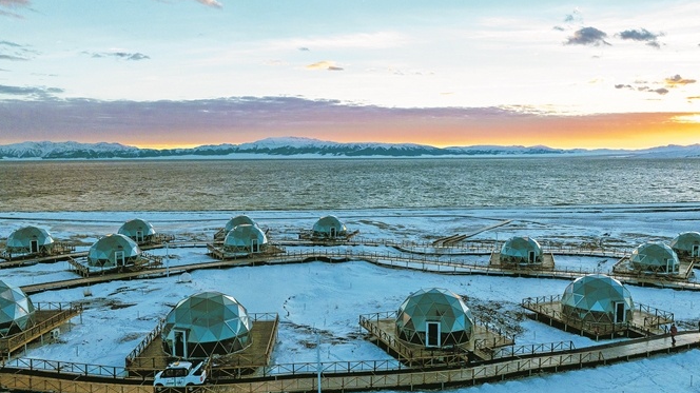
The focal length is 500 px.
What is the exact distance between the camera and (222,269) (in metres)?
51.6

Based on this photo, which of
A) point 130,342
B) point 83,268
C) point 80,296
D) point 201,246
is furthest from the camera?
point 201,246

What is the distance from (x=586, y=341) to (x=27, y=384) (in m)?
31.6

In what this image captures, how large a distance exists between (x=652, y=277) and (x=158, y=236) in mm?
59033

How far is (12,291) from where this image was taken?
107 feet

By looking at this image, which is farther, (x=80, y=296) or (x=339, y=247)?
(x=339, y=247)

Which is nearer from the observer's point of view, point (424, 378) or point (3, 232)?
point (424, 378)

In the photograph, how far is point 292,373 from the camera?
26.7 meters

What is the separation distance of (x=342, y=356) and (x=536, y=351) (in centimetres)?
1166

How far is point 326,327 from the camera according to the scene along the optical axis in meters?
34.9

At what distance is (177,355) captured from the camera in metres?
28.1

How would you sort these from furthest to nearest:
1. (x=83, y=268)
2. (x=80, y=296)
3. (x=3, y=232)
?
(x=3, y=232) > (x=83, y=268) > (x=80, y=296)

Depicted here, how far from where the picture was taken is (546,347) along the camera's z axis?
3025 centimetres

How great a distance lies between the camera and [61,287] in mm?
44916

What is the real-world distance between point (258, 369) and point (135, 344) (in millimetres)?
9381

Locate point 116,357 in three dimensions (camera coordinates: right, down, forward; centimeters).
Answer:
(-1351, 937, 2944)

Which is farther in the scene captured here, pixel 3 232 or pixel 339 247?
pixel 3 232

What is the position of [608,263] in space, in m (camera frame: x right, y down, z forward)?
(28.81, 7.52, 54.47)

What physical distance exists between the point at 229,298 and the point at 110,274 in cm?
2399

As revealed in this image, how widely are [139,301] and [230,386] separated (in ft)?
63.4

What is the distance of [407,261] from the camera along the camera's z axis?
5485cm

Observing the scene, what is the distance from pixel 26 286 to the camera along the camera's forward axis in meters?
45.7

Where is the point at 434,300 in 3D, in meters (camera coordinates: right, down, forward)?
(5.17, 6.35, 30.12)
